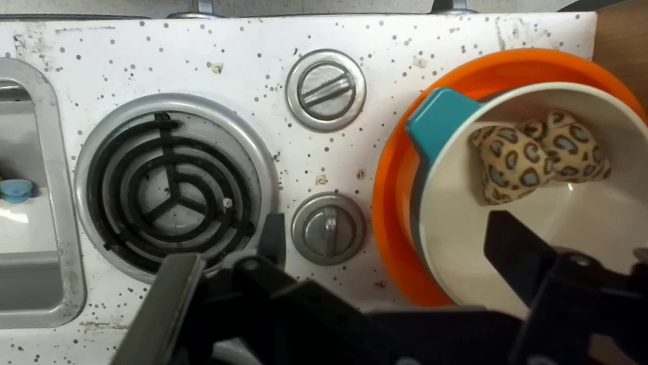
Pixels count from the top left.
(1) which is deeper the speckled counter seen at x=243, y=66 or the spot at x=614, y=116
Solution: speckled counter seen at x=243, y=66
(2) Depth to the spot at x=372, y=335, please. In cm, please. Roughly is fine. Just the number.
Solution: 7
(3) Need to know if the spot at x=460, y=341 is further from the camera than the spot at x=146, y=133.
Solution: No.
(4) How far is it from the speckled counter seen at x=243, y=66 over to the spot at x=201, y=25? In cm, please. Roughly is fine. Just the number.
Solution: 4
(5) Depth reading at the spot at x=501, y=195? In cm, please. Roughly is fine. Just the number.
Solution: 22
(6) For this image, determine the depth of the spot at x=201, y=25. In cm, please. Roughly is fine. Just the number.
Solution: 24
(7) Along the viewing direction, how far away is the spot at x=211, y=203? In cm, please. Roughly is fine. Just the number.
Solution: 25
(8) need distance the spot at x=460, y=341 to the spot at x=146, y=133
In cm, please. Roughly is fine. Just the number.
Solution: 22
